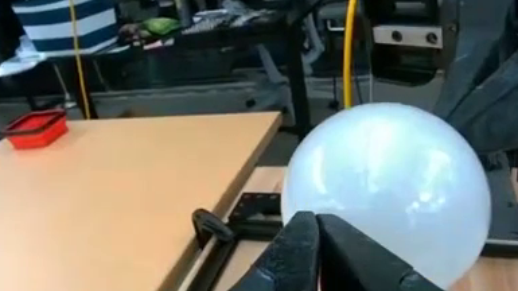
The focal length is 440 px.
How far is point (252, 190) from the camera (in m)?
0.653
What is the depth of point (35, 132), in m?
0.981
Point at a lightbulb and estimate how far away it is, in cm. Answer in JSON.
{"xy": [386, 169], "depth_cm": 12.0}
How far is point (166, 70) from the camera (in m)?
3.398
